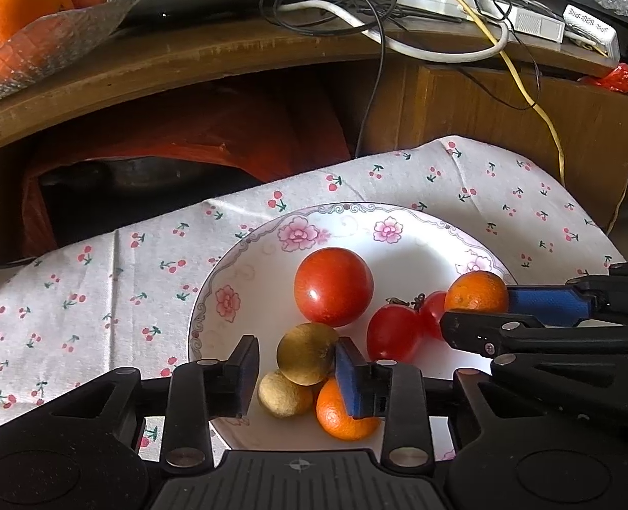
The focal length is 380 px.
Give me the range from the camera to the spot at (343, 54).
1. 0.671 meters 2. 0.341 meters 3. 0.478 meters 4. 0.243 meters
4
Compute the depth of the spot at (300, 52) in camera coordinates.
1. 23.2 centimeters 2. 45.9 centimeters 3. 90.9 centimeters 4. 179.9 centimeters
1
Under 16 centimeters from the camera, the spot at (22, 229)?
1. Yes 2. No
2
